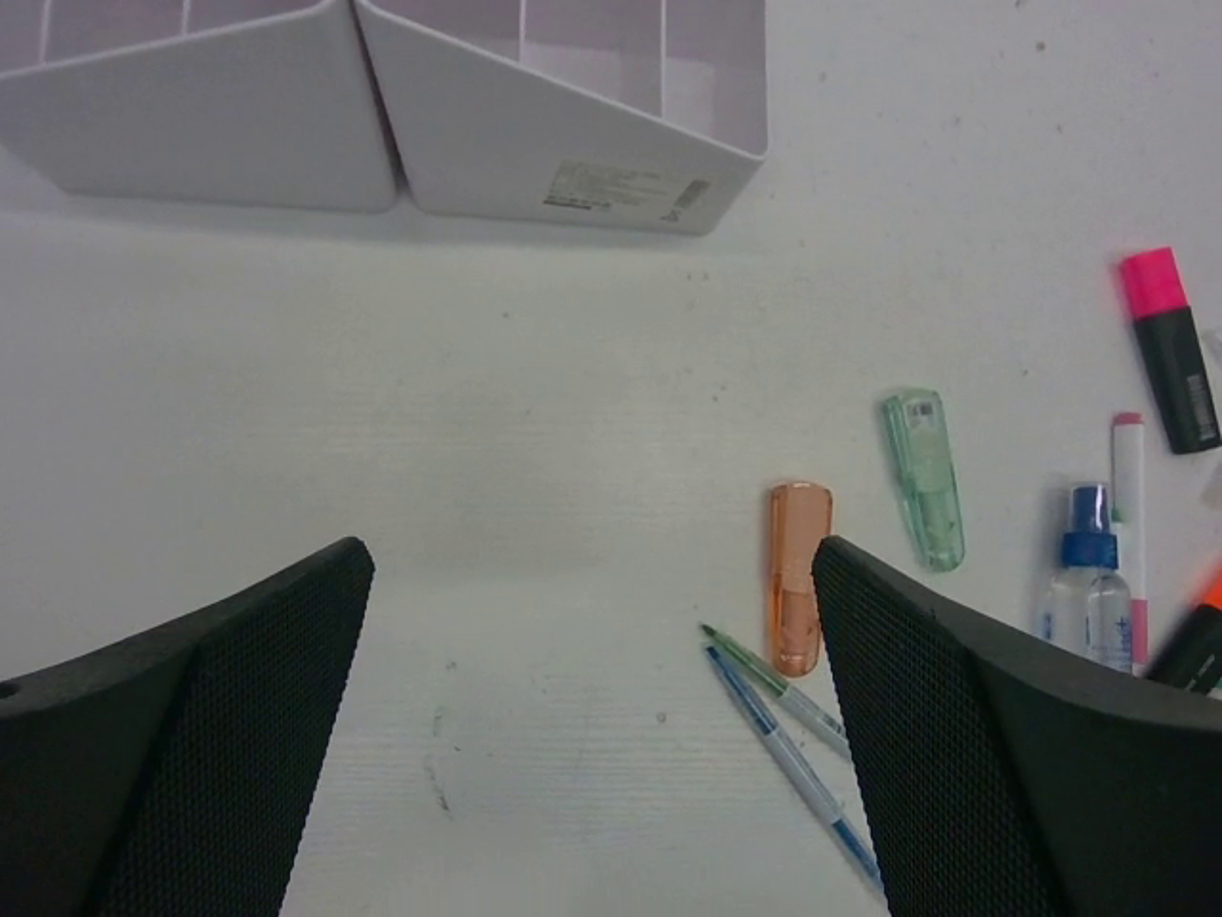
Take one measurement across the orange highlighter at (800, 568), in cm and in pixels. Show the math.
Real size: about 8.4 cm
Edges: (798, 675), (802, 482)
Size in pixels = sqrt((802 - 798)^2 + (675 - 482)^2) = 193 px
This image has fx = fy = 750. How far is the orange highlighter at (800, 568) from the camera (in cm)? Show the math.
Distance = focal length * real size / size in pixels = 750 * 8.4 / 193 = 32.6 cm
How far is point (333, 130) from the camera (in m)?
0.259
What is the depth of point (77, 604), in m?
0.293
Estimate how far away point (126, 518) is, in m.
0.299
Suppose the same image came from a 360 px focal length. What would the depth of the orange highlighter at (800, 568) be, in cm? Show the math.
Distance = focal length * real size / size in pixels = 360 * 8.4 / 193 = 15.7 cm
